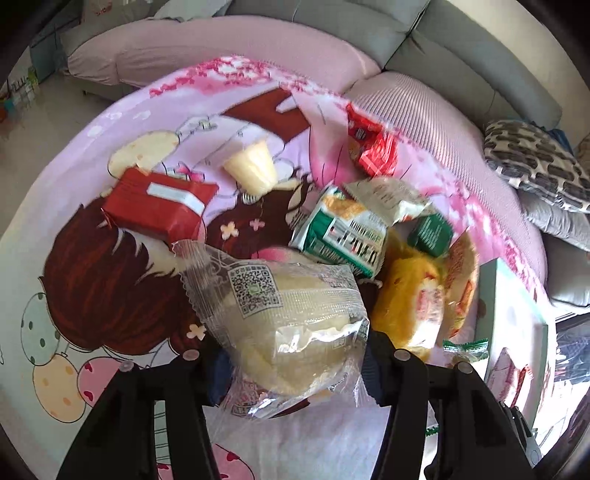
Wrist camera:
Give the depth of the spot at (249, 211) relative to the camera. 17.3 cm
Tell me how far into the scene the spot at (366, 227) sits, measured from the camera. 16.6 cm
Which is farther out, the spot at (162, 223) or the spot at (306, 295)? the spot at (162, 223)
